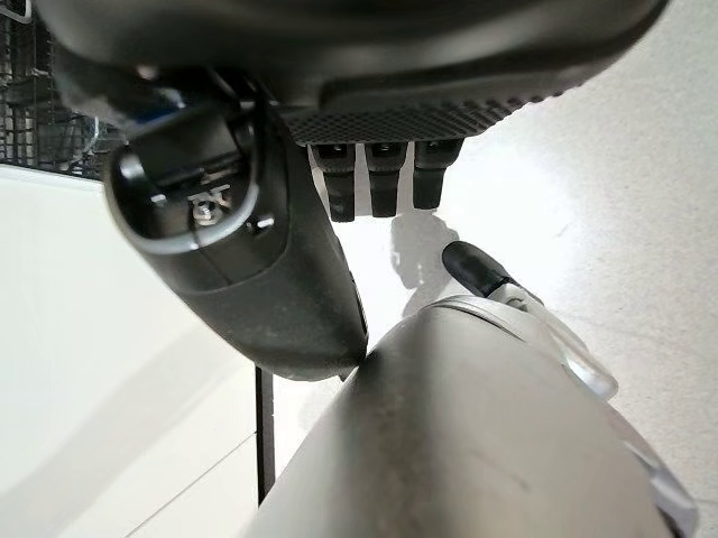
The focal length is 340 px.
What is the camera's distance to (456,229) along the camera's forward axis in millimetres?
625

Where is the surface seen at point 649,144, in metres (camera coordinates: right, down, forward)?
(0.467, -0.220, 0.544)

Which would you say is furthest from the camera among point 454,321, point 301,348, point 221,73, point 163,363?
point 163,363

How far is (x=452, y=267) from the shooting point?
59.4cm

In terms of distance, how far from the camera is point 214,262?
0.05 meters

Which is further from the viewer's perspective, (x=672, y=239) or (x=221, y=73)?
(x=672, y=239)

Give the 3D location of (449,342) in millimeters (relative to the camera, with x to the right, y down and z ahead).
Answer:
(27, 18, 100)

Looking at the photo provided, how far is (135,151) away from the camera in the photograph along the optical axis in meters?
0.05

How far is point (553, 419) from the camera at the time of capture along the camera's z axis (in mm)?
91

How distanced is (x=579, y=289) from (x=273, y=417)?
2.140 feet

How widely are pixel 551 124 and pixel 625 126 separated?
11.0 cm

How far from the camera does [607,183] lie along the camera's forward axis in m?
0.56

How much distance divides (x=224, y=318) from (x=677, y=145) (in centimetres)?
74.4

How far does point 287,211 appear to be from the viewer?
56 mm

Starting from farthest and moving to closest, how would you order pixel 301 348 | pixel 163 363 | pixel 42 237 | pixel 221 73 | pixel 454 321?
pixel 163 363, pixel 42 237, pixel 454 321, pixel 301 348, pixel 221 73

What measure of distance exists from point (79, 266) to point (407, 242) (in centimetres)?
49.3

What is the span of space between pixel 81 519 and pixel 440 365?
0.49 meters

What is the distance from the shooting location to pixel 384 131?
0.274 ft

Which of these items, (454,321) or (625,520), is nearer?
(625,520)

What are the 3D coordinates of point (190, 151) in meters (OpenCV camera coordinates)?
(-0.025, -0.019, 0.050)

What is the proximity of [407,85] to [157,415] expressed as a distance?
21.42 inches

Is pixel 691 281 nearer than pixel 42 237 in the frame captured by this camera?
No

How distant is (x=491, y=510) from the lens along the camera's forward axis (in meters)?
0.05
